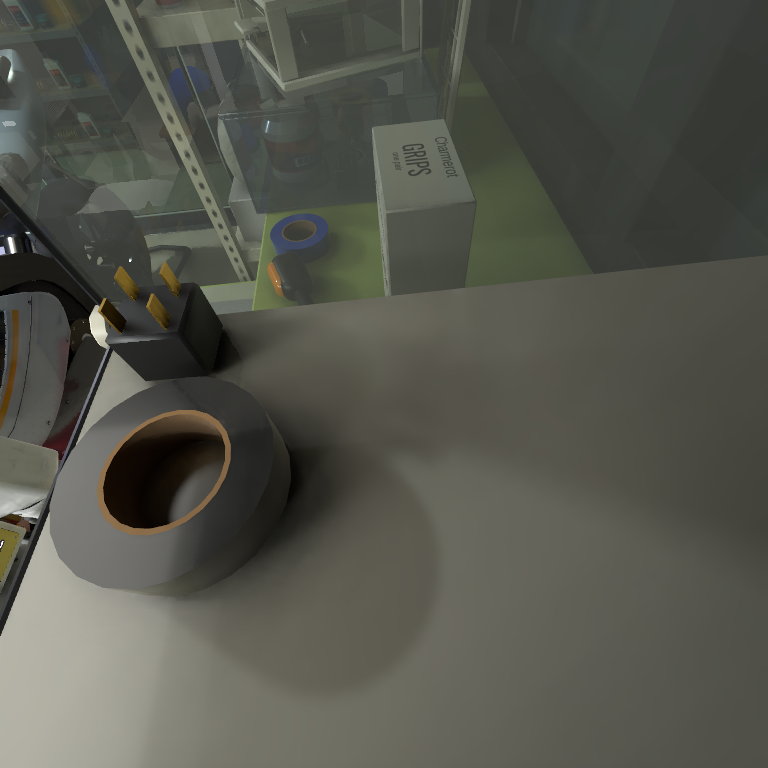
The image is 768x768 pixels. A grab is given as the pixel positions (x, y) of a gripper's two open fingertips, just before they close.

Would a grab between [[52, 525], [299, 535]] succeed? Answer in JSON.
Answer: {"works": true}

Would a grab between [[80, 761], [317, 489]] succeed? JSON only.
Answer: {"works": false, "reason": "slips"}

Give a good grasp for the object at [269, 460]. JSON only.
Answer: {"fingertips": [[72, 618], [274, 386]]}

